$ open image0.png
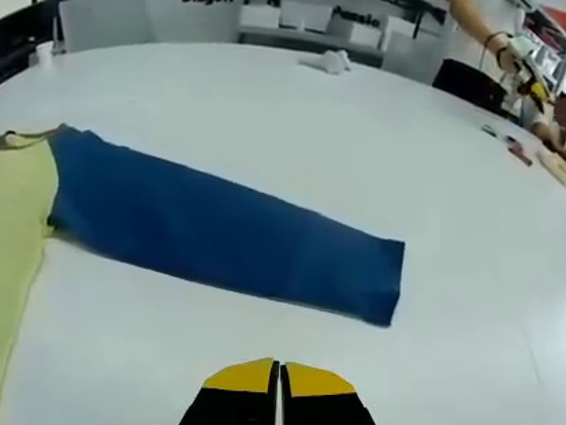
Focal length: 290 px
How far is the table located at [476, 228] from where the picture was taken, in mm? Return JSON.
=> {"value_mm": 292}
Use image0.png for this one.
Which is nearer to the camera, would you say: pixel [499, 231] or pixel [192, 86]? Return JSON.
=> {"value": "pixel [499, 231]"}
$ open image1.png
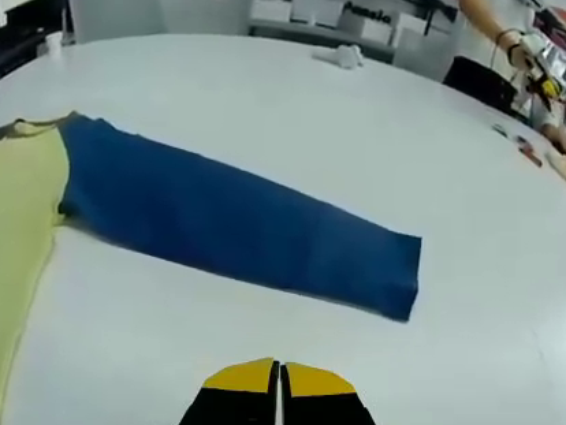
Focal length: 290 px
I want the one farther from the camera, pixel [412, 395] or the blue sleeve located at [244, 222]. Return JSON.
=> {"value": "blue sleeve located at [244, 222]"}
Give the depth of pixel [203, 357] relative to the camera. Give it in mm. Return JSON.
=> {"value_mm": 144}
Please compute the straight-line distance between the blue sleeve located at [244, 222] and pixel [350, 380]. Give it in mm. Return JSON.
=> {"value_mm": 137}
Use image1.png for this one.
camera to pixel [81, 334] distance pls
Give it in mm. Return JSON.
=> {"value_mm": 134}
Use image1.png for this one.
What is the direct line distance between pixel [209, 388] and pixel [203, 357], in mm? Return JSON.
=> {"value_mm": 78}
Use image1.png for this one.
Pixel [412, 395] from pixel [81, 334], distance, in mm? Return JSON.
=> {"value_mm": 210}
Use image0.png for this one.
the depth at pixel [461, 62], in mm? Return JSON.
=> {"value_mm": 893}
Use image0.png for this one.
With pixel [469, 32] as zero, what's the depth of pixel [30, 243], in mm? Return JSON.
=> {"value_mm": -588}
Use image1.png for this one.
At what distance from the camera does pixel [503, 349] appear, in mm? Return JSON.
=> {"value_mm": 168}
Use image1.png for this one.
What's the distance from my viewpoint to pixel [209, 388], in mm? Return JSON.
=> {"value_mm": 74}
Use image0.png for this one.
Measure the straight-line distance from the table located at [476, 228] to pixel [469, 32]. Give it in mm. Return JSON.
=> {"value_mm": 970}
